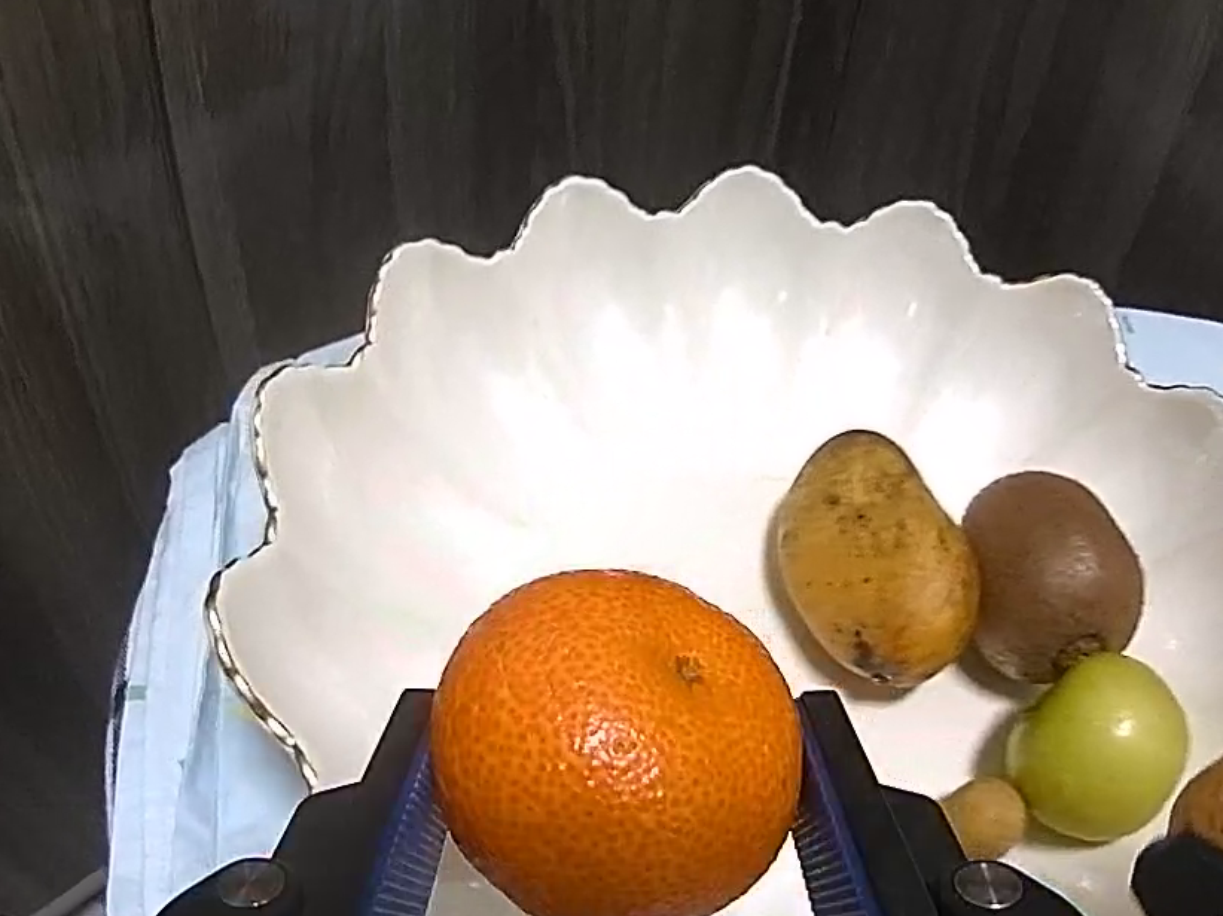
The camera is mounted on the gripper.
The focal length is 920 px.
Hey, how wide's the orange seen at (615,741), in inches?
1.7 inches wide.
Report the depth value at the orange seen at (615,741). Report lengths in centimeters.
Roughly 9.2 centimeters from the viewpoint.
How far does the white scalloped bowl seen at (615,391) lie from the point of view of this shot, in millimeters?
Maybe 288 millimeters.
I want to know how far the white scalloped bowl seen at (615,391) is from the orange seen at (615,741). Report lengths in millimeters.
Roughly 203 millimeters.
